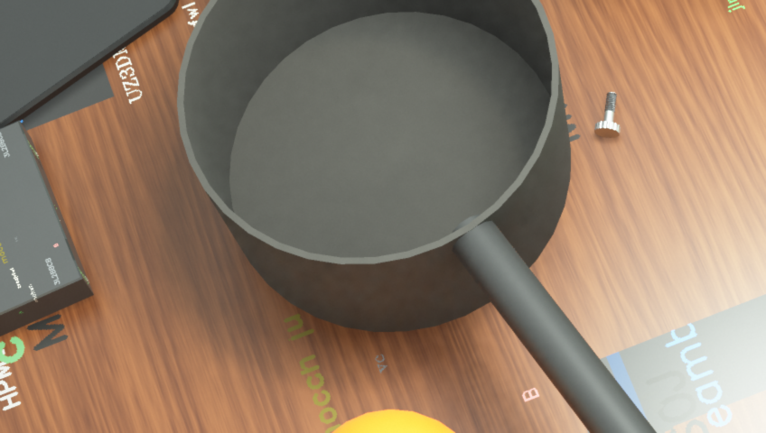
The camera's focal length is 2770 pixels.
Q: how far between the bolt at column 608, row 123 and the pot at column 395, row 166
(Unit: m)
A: 0.10 m
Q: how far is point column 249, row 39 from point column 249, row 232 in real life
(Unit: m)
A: 0.13 m
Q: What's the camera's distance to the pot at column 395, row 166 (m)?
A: 1.30 m
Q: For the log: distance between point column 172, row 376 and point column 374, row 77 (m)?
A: 0.17 m
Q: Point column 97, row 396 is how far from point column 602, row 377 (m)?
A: 0.27 m
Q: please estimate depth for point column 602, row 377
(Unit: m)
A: 1.14 m
